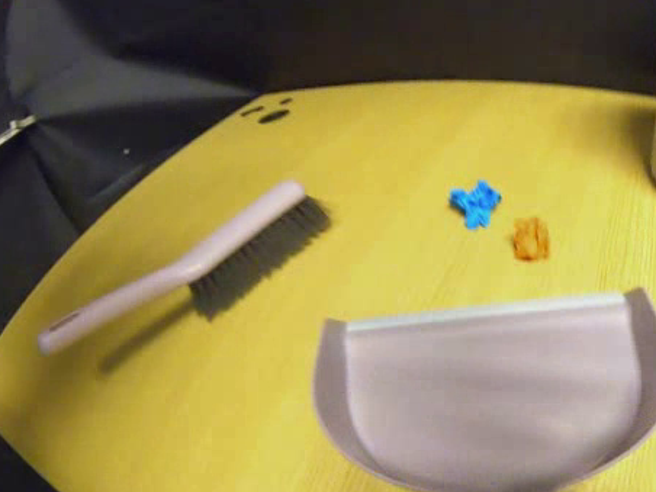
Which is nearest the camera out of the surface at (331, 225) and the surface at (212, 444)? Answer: The surface at (212, 444) is closest.
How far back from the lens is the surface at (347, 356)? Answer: Somewhere near 29.9 cm.
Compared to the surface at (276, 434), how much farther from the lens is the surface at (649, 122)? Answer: It's 16.3 cm farther away.
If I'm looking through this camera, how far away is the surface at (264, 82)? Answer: Approximately 82.4 cm.
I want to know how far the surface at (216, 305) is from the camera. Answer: It's 40.2 cm away.
